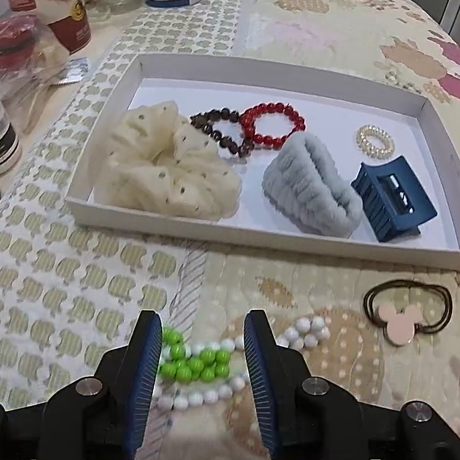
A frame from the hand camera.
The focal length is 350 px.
If a slot were cut just big enough for the shallow white cardboard tray seen at (334, 102) to pass through lying flat, could the cream scrunchie also pass through it? Format: JSON
Answer:
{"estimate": "yes"}
Suppose the shallow white cardboard tray seen at (334, 102) gets the label 'smaller item' and the cream scrunchie gets 'larger item'. Is that labeling mistaken? Format: JSON
Answer:
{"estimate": "yes"}
